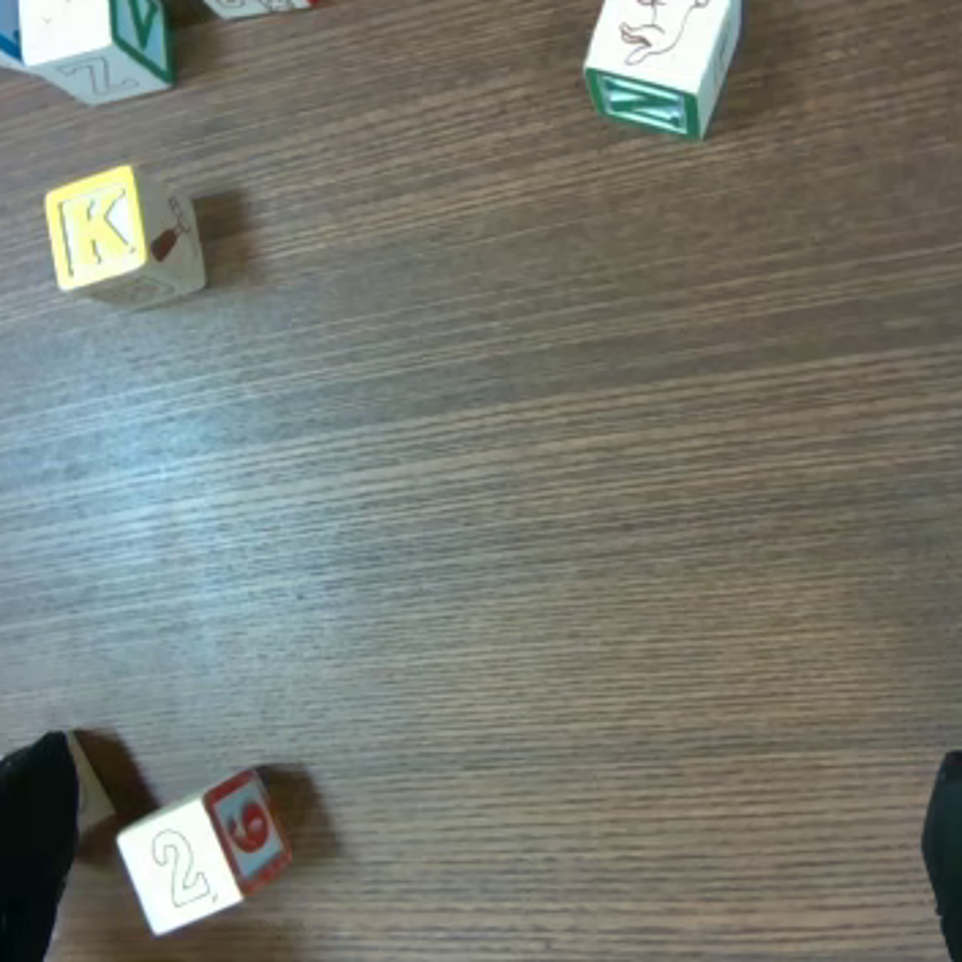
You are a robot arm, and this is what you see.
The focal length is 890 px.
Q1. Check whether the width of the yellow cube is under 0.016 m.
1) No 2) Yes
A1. 1)

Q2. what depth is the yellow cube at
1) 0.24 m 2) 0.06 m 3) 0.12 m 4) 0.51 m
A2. 1)

